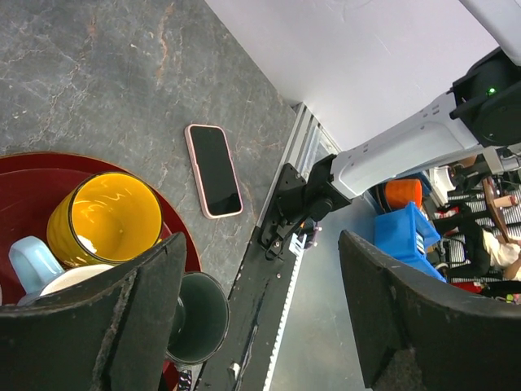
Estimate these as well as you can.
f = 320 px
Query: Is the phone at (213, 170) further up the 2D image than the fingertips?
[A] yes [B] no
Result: A
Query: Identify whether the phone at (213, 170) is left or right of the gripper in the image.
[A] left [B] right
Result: A
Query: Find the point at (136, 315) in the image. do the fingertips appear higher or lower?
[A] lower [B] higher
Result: B
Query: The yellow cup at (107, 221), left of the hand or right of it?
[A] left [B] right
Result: A
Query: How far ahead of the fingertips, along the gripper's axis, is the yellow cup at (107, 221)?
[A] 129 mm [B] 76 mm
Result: A
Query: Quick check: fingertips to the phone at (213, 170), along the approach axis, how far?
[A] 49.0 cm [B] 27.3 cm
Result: B
